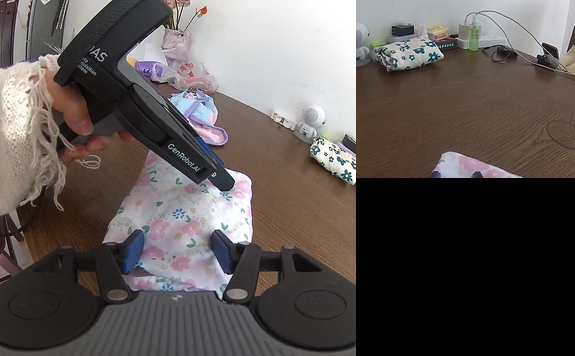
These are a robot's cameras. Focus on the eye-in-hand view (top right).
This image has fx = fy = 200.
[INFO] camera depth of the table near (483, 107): 350 millimetres.
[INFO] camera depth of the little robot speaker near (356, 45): 519 millimetres.
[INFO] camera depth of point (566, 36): 1253 millimetres.
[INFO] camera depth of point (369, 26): 575 millimetres.
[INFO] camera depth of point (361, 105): 334 millimetres.
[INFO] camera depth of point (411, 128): 284 millimetres.
